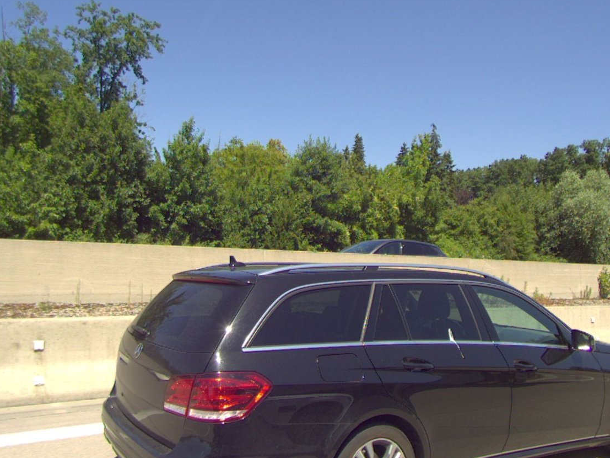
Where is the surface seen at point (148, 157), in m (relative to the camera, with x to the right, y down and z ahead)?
(-9.72, -4.24, 33.45)

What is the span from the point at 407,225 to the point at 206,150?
63.4ft

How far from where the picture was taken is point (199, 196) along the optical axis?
3189 centimetres

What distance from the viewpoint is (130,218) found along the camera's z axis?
30.7 meters

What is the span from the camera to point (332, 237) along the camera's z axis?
125 feet

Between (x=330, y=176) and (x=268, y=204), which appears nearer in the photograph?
(x=268, y=204)

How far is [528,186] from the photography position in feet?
183

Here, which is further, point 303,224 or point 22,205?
point 303,224

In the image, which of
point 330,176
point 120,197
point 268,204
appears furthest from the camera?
point 330,176

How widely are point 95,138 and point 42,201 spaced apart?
5.37 metres

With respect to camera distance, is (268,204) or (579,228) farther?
(579,228)

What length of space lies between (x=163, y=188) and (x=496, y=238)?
29.5m

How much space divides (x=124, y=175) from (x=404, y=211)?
2455 cm

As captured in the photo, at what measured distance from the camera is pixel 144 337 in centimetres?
246

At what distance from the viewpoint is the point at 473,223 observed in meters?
47.7

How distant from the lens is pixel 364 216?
37555 millimetres

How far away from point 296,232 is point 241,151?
23.1 m

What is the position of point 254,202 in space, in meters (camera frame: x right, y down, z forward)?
(-3.28, -1.61, 34.90)

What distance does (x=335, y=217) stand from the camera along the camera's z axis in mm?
37129

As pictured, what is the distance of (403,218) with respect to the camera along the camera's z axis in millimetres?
43239

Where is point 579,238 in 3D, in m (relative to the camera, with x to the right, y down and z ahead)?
(25.68, 0.93, 52.85)

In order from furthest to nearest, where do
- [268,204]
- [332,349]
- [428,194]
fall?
1. [428,194]
2. [268,204]
3. [332,349]

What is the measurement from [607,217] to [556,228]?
4932 millimetres
